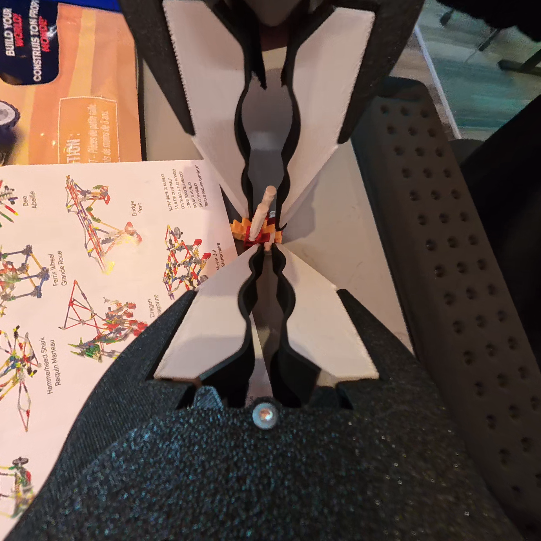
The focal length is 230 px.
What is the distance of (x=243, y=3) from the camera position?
0.285ft

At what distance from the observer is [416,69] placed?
1548mm

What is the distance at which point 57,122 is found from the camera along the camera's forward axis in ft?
0.449

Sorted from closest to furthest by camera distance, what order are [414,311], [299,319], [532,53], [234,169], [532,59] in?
[299,319] → [234,169] → [414,311] → [532,59] → [532,53]

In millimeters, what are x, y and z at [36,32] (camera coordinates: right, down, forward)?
(-151, -153, 146)

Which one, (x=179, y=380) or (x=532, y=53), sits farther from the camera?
(x=532, y=53)

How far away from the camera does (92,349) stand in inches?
4.57

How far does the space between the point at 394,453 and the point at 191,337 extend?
60 mm

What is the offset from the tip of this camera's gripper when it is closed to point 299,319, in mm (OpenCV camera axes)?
(10, 33, -70)

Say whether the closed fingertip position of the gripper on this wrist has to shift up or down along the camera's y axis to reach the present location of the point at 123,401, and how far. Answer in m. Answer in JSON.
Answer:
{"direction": "down", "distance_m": 0.049}

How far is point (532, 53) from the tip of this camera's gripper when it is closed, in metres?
3.284

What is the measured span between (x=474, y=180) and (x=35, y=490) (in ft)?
1.415

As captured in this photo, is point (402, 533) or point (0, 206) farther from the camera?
point (0, 206)

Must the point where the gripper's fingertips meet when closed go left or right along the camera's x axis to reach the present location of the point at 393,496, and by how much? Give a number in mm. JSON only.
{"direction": "right", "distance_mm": 22}

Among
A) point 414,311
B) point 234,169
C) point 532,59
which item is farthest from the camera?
point 532,59

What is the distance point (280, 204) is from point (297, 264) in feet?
0.133

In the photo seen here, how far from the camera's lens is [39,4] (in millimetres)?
150

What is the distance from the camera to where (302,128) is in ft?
0.323

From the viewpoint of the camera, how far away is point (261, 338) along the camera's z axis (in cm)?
15.1

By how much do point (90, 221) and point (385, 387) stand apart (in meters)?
0.158

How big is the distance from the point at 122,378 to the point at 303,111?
114 mm

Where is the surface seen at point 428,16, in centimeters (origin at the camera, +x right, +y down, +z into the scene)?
(118.7, -190.4, 170.4)

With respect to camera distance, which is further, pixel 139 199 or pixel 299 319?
pixel 139 199

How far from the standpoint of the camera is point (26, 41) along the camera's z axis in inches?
5.69

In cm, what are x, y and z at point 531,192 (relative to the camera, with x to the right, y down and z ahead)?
(24.6, -7.4, 21.4)

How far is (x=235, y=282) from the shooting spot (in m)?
0.099
